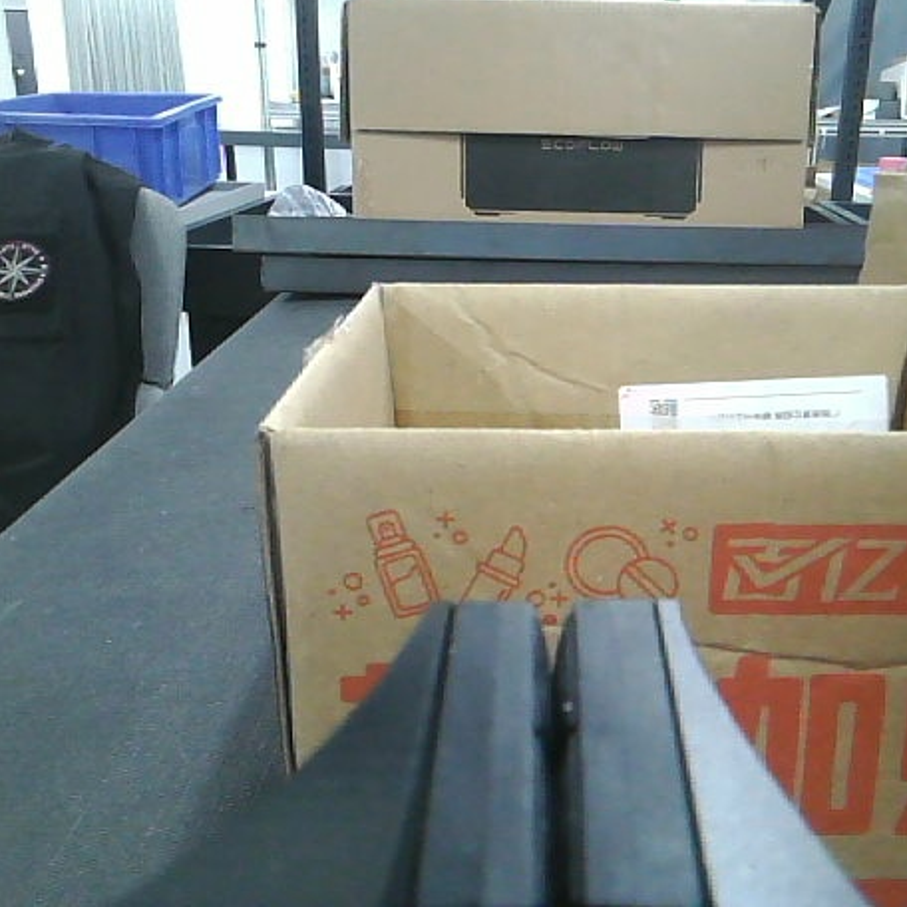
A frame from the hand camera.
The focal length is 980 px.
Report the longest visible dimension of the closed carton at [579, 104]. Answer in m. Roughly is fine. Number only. 0.46
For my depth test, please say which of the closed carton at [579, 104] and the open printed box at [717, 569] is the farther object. closed carton
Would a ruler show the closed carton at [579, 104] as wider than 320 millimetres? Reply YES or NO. NO
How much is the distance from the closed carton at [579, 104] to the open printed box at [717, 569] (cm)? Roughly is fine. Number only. 82
